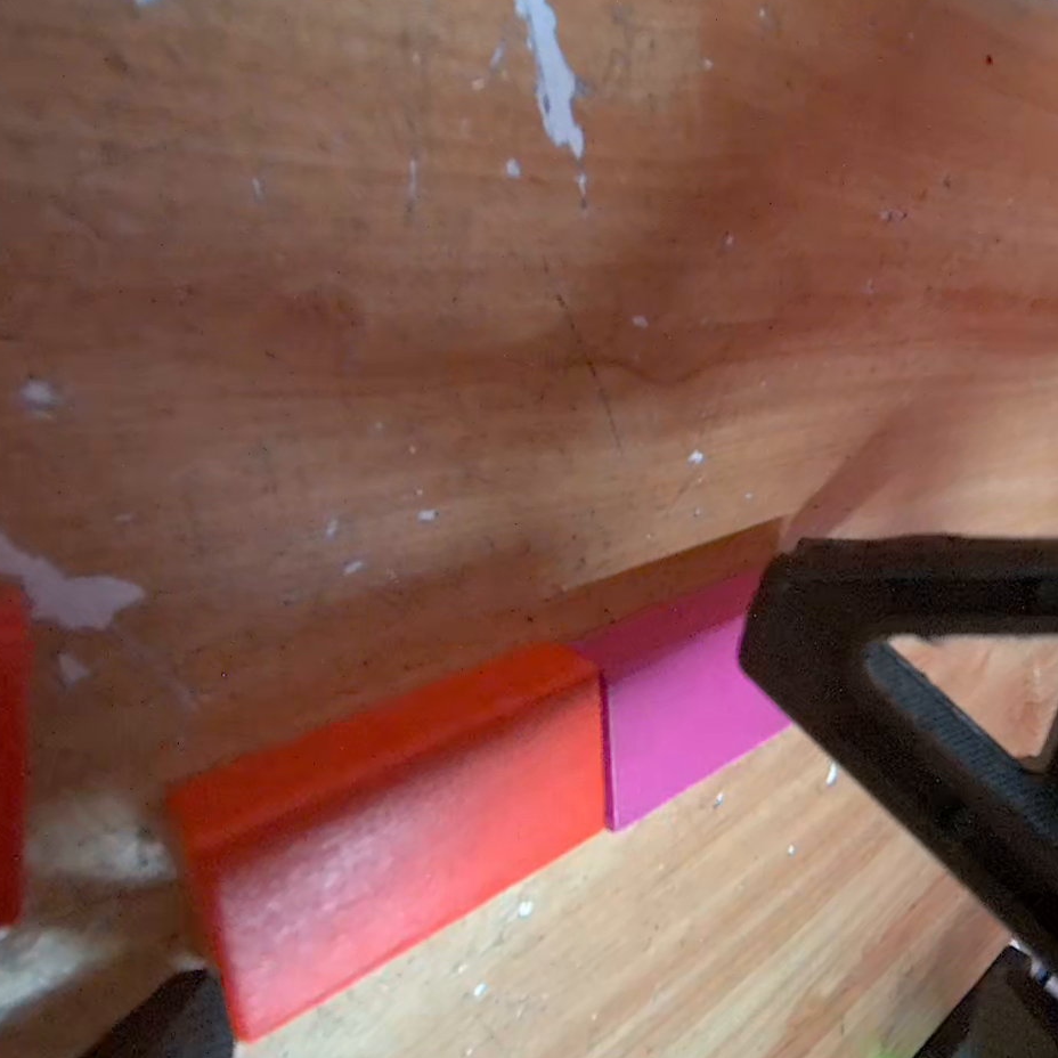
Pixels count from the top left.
Input: The purple block at 696,716 or the orange block at 369,830, which one's closer?
Output: the orange block
Input: teleop here, will the orange block at 369,830 fit between the pads at 7 centimetres open? Reply YES or NO.
Output: YES
Input: How long is the orange block at 369,830 from one end to the other? Report lengths in cm. No need to be exact. Don't use digits.
Output: six centimetres
